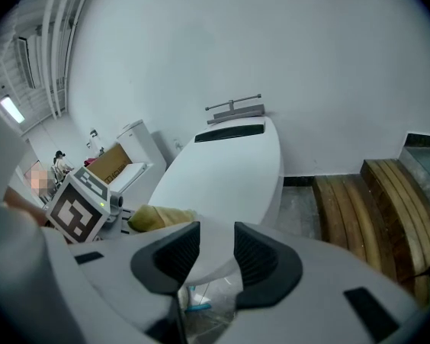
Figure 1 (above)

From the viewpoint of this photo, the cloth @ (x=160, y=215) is 17.5 centimetres away.
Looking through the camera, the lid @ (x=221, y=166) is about 33.6 centimetres away.
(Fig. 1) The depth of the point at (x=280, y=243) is 6.4 centimetres.
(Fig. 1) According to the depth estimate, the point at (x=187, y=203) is 28.7 centimetres from the camera.
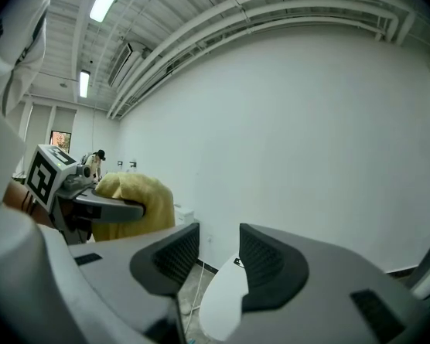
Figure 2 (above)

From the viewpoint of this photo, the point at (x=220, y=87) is 105.8 centimetres away.
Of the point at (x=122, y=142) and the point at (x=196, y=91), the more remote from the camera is the point at (x=122, y=142).
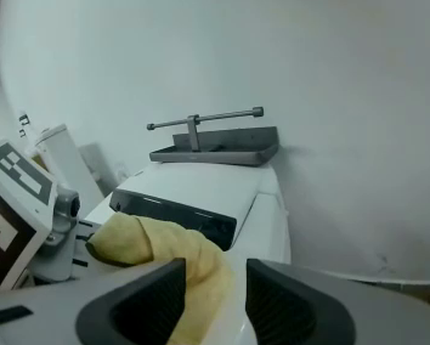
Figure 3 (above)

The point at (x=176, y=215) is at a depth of 25.6 centimetres.
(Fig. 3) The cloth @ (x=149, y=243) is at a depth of 15.8 centimetres.
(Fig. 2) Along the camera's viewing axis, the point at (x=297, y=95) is 67.8 centimetres out.
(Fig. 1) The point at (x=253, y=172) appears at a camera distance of 27.6 centimetres.
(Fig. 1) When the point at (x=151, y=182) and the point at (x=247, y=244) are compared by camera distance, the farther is the point at (x=151, y=182).
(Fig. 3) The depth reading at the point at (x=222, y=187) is 28.0 centimetres.
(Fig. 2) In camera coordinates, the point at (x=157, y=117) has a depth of 173.3 centimetres.
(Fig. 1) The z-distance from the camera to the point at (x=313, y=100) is 39.2 centimetres.
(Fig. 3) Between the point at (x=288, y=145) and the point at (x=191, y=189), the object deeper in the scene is the point at (x=288, y=145).
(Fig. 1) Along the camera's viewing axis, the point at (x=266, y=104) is 50.2 centimetres out.
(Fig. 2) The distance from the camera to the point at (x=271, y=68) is 76.0 centimetres.
